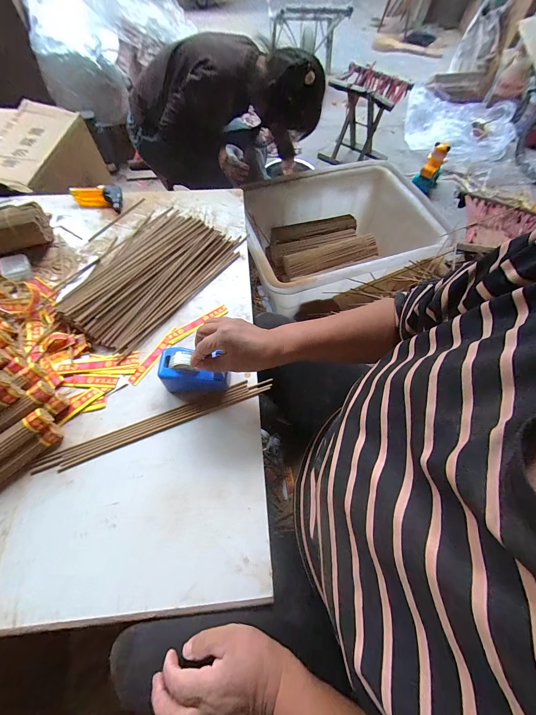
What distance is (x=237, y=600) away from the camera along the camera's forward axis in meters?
0.33

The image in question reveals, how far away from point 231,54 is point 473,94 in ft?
6.47

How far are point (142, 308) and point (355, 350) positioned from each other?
372 mm

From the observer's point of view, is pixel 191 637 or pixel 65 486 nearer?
pixel 191 637

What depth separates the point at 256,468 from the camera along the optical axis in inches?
15.67

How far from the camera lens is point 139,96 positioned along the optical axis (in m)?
0.82

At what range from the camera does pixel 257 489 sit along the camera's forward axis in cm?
38.2

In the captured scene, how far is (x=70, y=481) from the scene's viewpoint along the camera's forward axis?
1.246 feet

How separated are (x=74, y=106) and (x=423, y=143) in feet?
5.62

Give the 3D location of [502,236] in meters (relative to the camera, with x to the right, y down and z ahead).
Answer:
(0.691, -0.355, 0.821)

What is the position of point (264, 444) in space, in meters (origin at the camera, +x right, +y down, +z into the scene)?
(-0.009, 0.252, 0.812)

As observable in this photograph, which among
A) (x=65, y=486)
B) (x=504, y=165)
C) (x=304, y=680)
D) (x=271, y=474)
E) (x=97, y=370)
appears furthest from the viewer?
(x=504, y=165)

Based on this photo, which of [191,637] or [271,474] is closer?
[191,637]

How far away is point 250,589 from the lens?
1.096 feet

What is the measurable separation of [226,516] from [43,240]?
0.62m

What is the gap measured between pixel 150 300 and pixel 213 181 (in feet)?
2.03

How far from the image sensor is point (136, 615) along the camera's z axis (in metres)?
0.32

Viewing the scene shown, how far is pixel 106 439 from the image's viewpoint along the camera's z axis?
405mm

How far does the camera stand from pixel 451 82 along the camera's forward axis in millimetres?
1731

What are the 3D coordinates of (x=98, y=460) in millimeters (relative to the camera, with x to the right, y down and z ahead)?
(-238, 145, 392)

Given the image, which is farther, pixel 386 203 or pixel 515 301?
pixel 386 203

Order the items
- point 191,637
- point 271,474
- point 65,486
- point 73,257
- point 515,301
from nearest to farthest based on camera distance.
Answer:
1. point 515,301
2. point 191,637
3. point 65,486
4. point 73,257
5. point 271,474

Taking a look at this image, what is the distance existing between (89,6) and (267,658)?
226.3 centimetres
